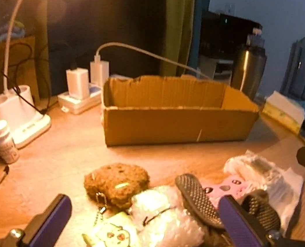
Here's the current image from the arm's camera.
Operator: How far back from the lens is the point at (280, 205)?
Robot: 0.164 meters.
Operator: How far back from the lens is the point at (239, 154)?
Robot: 0.271 meters.
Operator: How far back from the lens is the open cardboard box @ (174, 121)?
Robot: 0.247 meters.
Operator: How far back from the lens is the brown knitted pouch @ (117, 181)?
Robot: 0.169 meters.
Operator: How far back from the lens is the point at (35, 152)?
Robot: 0.230 meters.
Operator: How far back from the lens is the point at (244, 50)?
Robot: 0.370 meters.
